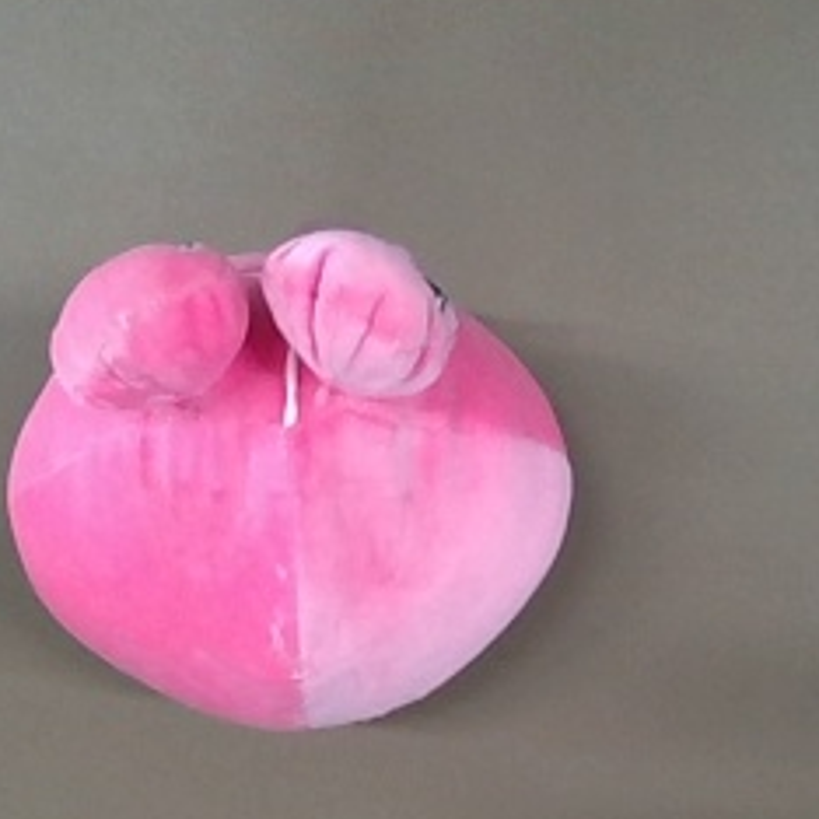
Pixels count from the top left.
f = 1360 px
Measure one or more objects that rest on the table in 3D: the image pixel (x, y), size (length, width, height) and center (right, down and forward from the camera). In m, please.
pink plush toy: [295, 484]; [0.159, 0.157, 0.177]; [-0.038, 0.028, 0.444] m

